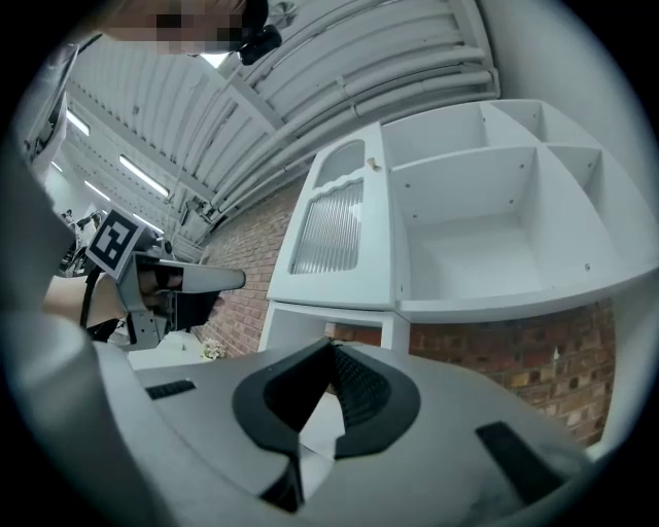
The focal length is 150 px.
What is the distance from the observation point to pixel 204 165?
5.683ft

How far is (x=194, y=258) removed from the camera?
2560 mm

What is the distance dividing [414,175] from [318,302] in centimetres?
36.9

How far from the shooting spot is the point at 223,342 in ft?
3.17

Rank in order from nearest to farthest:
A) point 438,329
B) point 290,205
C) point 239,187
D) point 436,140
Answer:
point 438,329
point 436,140
point 290,205
point 239,187

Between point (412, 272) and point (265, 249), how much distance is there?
1.04 meters

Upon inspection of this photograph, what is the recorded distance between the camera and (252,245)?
4.333 feet

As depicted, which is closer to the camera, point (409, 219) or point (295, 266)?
point (295, 266)

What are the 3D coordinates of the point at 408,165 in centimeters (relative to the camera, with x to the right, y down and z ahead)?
(18.5, -22.8, 31.3)

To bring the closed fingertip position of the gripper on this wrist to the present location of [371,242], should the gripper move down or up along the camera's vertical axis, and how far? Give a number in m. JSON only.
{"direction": "up", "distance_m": 0.085}

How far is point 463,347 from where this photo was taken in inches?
12.90

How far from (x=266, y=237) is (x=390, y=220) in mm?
1172

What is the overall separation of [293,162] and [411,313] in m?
1.54

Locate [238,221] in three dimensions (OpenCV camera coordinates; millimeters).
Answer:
(-1308, -558, 1983)

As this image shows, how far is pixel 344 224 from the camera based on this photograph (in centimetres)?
33.3

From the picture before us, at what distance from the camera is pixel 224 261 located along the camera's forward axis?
5.234ft

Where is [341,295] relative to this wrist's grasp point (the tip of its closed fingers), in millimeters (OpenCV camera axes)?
(25, 5, 147)

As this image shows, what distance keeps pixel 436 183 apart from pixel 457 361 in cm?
49.3

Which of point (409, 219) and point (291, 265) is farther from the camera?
point (409, 219)

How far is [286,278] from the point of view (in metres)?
0.35

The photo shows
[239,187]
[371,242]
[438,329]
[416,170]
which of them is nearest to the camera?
[371,242]

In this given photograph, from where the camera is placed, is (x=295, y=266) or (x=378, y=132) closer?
(x=295, y=266)

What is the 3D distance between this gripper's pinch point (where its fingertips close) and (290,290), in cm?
23.6

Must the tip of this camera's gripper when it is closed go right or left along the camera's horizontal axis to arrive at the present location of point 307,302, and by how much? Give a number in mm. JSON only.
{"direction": "left", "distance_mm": 38}

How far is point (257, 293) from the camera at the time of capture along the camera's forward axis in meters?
0.96

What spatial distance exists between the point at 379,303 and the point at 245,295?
1.09 meters

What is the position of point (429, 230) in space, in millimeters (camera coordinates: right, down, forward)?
(333, -104, 465)
